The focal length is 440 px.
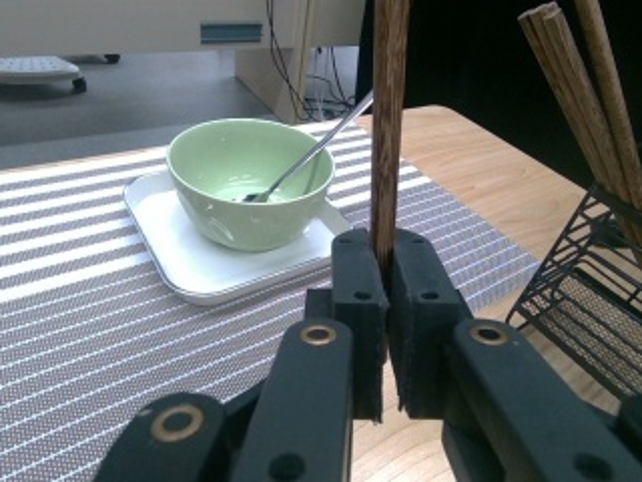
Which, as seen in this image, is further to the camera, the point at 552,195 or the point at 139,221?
the point at 552,195

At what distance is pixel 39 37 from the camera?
1187 mm

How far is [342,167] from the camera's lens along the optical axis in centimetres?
45.7

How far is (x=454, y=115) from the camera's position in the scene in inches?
24.31

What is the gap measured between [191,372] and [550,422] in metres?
0.237

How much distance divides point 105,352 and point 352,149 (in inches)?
12.96

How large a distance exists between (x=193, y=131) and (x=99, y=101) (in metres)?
1.640

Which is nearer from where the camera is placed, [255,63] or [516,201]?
[516,201]

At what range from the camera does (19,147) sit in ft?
4.614

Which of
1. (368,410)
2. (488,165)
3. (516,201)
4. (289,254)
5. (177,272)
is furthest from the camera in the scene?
(488,165)

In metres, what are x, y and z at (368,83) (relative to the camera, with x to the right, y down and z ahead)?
(0.166, -0.551, 1.517)

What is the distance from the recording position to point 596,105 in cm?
19.8

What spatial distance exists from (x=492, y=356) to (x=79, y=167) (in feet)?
1.366

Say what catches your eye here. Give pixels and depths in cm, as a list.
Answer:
- spoon (309, 155): 34.6 cm
- green bowl (243, 189): 37.3 cm
- white tray (199, 266): 31.9 cm

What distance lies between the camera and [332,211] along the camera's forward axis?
370 millimetres

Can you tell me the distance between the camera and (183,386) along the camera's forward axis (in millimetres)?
250

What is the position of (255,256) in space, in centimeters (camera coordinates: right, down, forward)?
(-4.9, 1.1, 33.4)

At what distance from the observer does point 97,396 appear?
0.239 m
